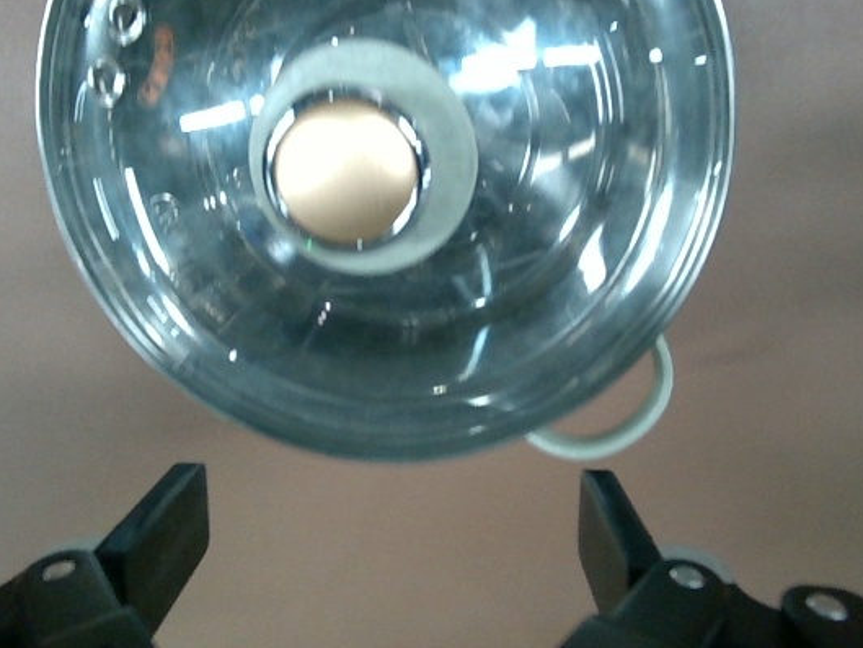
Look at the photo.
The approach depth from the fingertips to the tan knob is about 0.7 centimetres.
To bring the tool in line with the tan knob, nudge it left.
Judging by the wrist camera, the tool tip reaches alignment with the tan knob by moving up.
